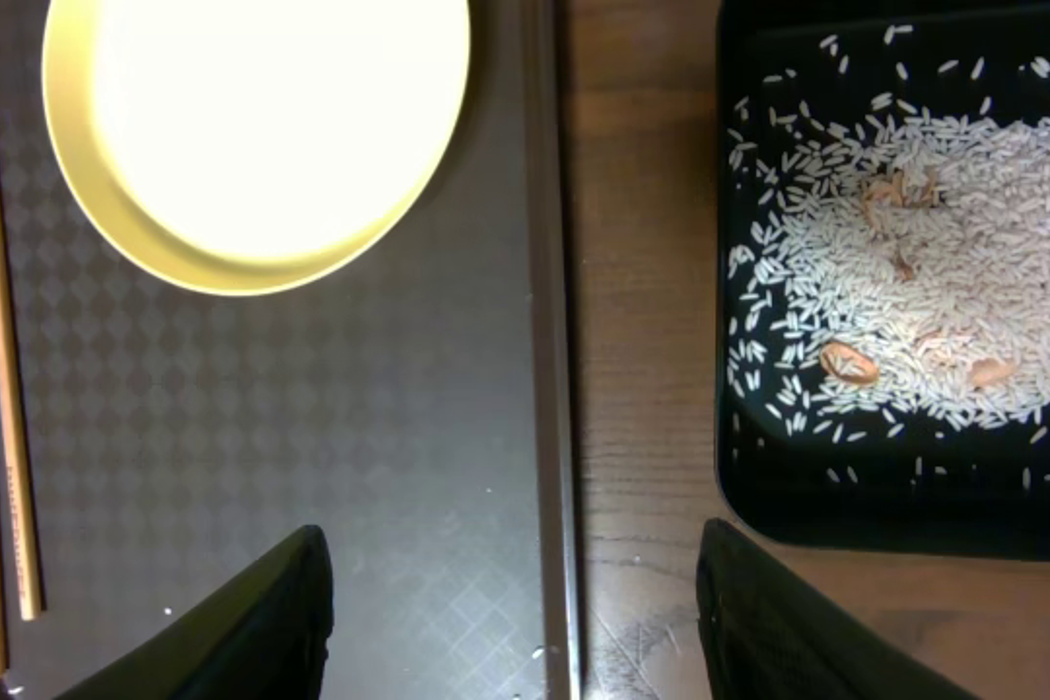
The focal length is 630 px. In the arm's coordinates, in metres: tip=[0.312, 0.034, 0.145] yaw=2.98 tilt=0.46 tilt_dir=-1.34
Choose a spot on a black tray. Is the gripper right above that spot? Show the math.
Black tray: at (967, 512)
Where the gripper would land: (577, 437)
Gap right in the image ≈ 0.135 m
Gap up in the image ≈ -0.023 m
Image right, in the arm's axes = (cos(yaw), sin(yaw)) = (cos(2.98), sin(2.98)) = (-0.987, 0.161)
Image up, in the arm's axes = (-sin(yaw), cos(yaw)) = (-0.161, -0.987)
Move = gap right * image right + gap up * image up = 0.135 * (-0.987, 0.161) + (-0.023) * (-0.161, -0.987) = (-0.130, 0.044) m
Target = tip + move = (0.312, 0.034) + (-0.130, 0.044) = (0.182, 0.078) m
Length of the move = sqrt((-0.130)^2 + 0.044^2) = 0.137 m
Lined up (within 0.02 m)? 0.137 >= 0.02, so no
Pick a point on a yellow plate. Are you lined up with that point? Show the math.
Yellow plate: at (249, 115)
Where the gripper would land: (577, 437)
Gap right in the image ≈ -0.137 m
Gap up in the image ≈ 0.132 m
Image right, in the arm's axes = (cos(yaw), sin(yaw)) = (cos(2.98), sin(2.98)) = (-0.987, 0.161)
Image up, in the arm's axes = (-sin(yaw), cos(yaw)) = (-0.161, -0.987)
Move = gap right * image right + gap up * image up = -0.137 * (-0.987, 0.161) + 0.132 * (-0.161, -0.987) = (0.114, -0.152) m
Target = tip + move = (0.312, 0.034) + (0.114, -0.152) = (0.426, -0.118) m
Length of the move = sqrt(0.114^2 + (-0.152)^2) = 0.190 m
Lined up (within 0.02 m)? 0.190 >= 0.02, so no
